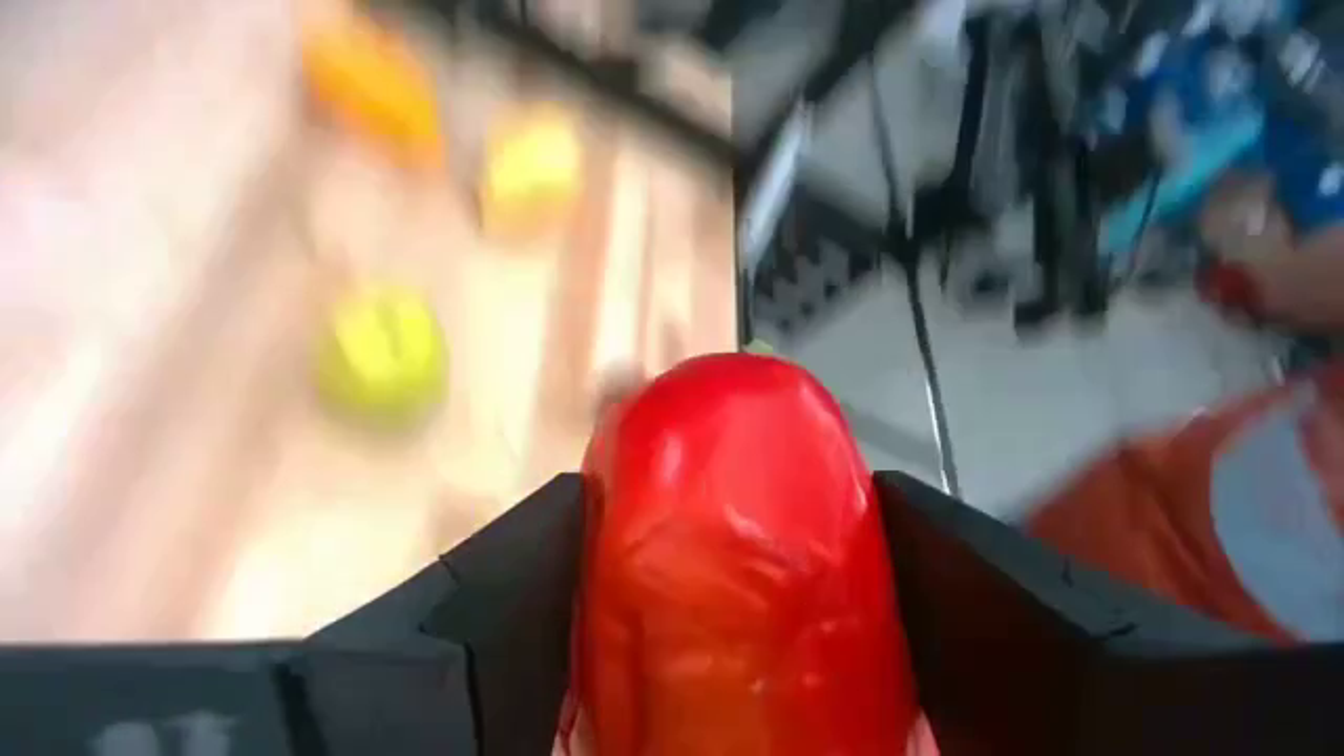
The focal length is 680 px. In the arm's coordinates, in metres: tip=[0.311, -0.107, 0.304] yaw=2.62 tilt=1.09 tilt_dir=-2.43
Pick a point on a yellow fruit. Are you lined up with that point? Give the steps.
Yellow fruit: pixel (385, 353)
Where the gripper would land if it went straight down: (739, 503)
Offset right in the picture ≈ -0.043 m
Offset up in the picture ≈ 0.185 m
Picture right, in the arm's axes = (cos(yaw), sin(yaw)) = (cos(2.62), sin(2.62)) = (-0.867, 0.498)
Picture up, in the arm's axes = (-sin(yaw), cos(yaw)) = (-0.498, -0.867)
Move = offset right · picture right + offset up · picture up = -0.043 · (-0.867, 0.498) + 0.185 · (-0.498, -0.867) = (-0.055, -0.182) m
New position = tip + move = (0.311, -0.107) + (-0.055, -0.182) = (0.256, -0.289) m
Length of the move = √((-0.055)² + (-0.182)²) = 0.190 m
Lined up (within 0.02 m)? 0.190 ≥ 0.02, so no
